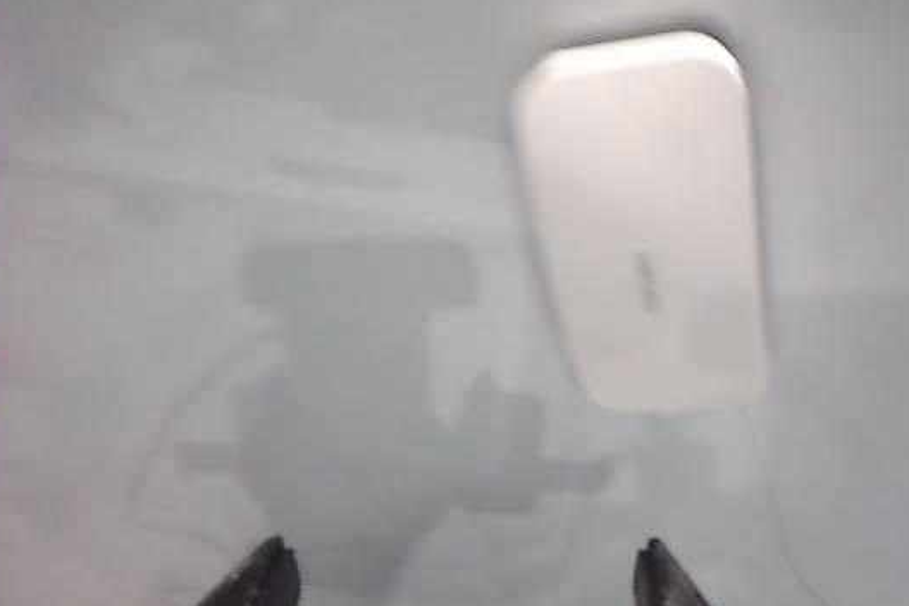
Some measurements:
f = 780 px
What's the camera's distance to the whiteboard eraser? 23.0 cm.
I need the width of the whiteboard eraser. 6.5 cm.
